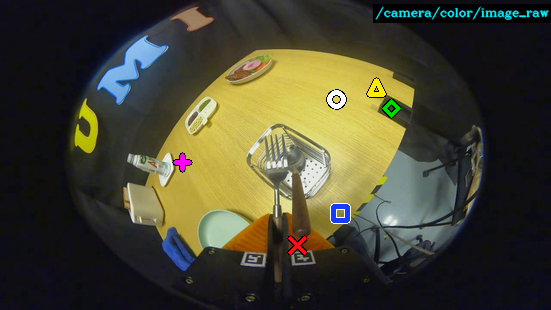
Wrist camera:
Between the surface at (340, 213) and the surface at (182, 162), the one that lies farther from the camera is the surface at (182, 162).
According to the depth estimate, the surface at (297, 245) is 0.081 m from the camera.
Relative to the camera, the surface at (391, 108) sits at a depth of 0.182 m.
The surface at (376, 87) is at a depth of 0.232 m.
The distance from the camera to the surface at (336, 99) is 0.266 m.
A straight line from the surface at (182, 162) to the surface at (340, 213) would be 0.495 m long.
